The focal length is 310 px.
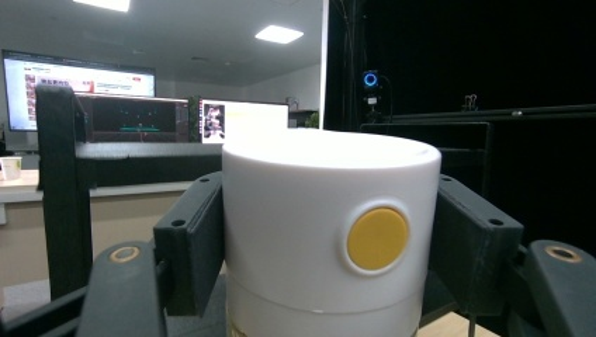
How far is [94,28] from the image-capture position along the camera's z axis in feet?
11.829

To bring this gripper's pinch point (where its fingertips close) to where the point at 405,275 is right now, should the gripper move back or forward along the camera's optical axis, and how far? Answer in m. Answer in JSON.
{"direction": "back", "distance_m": 0.040}

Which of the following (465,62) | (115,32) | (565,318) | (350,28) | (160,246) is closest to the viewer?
(565,318)

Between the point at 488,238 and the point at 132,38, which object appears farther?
the point at 132,38

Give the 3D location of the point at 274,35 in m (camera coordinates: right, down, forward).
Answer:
(-0.270, -1.684, 3.861)

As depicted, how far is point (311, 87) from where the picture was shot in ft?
16.287

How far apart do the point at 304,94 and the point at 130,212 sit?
412.0 centimetres

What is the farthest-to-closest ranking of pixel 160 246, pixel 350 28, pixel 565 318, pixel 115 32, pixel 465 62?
pixel 115 32, pixel 350 28, pixel 465 62, pixel 160 246, pixel 565 318

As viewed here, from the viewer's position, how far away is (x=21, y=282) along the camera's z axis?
1.169 m

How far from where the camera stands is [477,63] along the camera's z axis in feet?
3.367

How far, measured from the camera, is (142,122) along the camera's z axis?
5.632ft

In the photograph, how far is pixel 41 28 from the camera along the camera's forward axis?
11.732ft

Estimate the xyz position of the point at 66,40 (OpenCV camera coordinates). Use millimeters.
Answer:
(-2934, -1644, 3868)

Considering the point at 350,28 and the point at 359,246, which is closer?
the point at 359,246

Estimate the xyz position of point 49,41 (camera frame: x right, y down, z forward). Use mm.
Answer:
(-3153, -1628, 3875)

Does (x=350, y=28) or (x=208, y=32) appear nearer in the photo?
(x=350, y=28)

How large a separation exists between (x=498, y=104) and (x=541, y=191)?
0.981 ft

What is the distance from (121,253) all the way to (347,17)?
1453mm

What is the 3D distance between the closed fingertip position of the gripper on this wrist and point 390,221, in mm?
48

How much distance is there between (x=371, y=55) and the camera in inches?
54.17

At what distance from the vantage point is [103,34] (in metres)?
3.771

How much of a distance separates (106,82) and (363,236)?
4.065 m

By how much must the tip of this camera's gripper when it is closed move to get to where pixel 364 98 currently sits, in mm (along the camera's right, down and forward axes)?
(297, -318, 1256)

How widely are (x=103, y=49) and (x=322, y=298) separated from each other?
5.196m

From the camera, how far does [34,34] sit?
369.5cm

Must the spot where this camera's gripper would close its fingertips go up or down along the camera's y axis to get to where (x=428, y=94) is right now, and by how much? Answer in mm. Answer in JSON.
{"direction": "up", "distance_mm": 293}

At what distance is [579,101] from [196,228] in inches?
43.38
